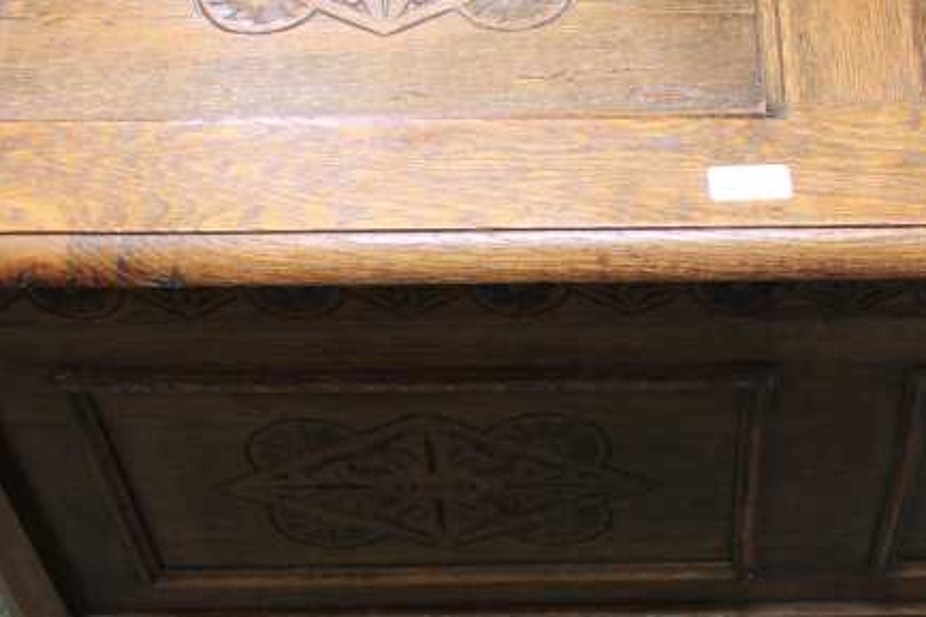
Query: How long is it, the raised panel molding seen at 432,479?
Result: Roughly 37.5 cm.
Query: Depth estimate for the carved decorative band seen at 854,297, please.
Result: Roughly 110.5 cm.
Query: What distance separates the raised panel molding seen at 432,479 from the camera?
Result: Roughly 122.5 cm.
